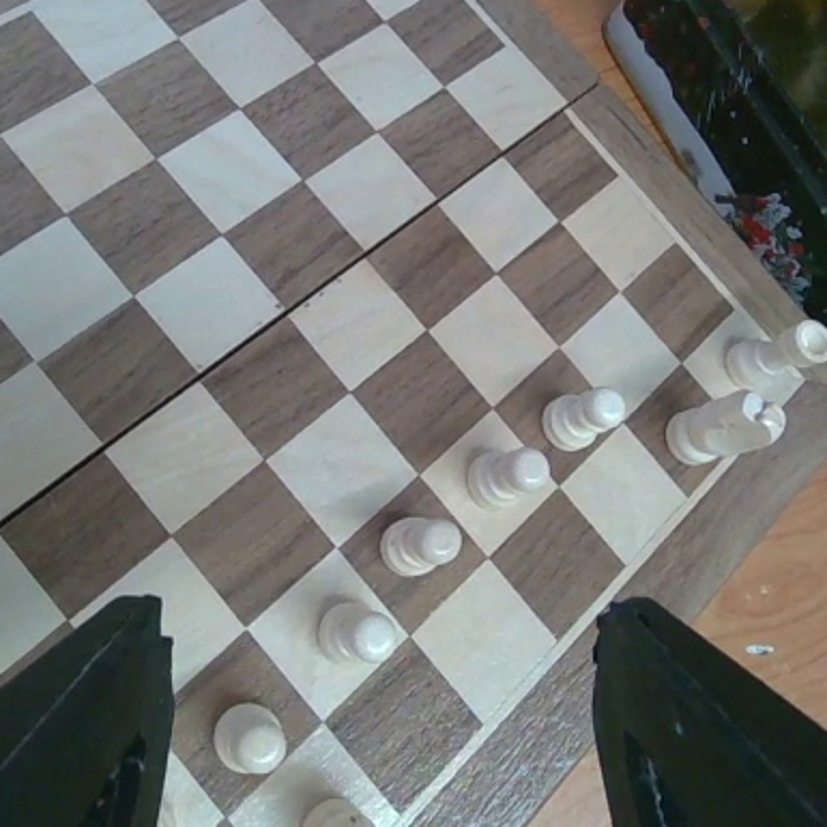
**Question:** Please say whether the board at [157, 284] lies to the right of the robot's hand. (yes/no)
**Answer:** No.

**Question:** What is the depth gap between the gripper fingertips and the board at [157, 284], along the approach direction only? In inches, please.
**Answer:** 5.6 in.

